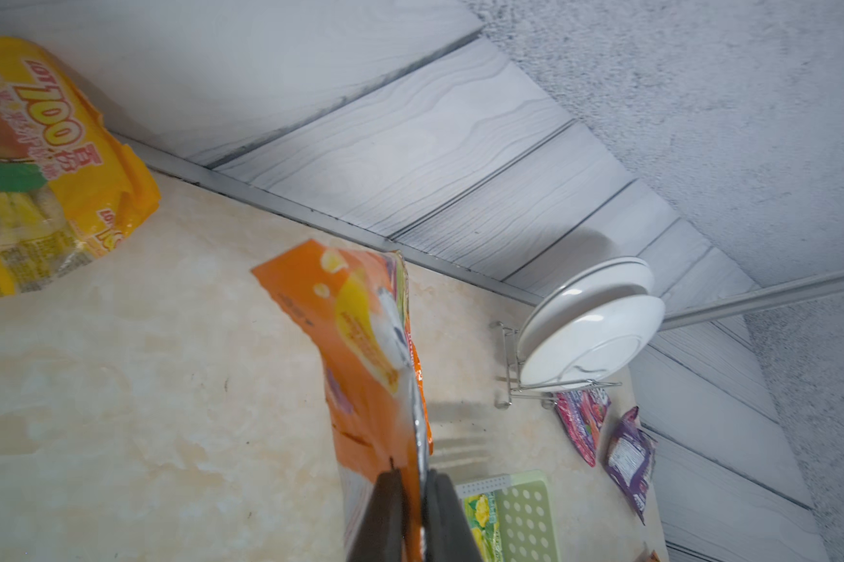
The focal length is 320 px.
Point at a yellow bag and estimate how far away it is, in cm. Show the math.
Position in the image: (42, 192)
Edges: (43, 51), (43, 286)
Span in the image = 286 − 51 = 235 px
Actual span ≈ 16.6 cm
Distance from the camera = focal length × actual span ÷ span in the image = 320 × 16.6 ÷ 235 = 22.6 cm
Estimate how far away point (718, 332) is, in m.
0.66
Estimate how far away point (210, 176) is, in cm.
35.2
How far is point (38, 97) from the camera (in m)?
0.23
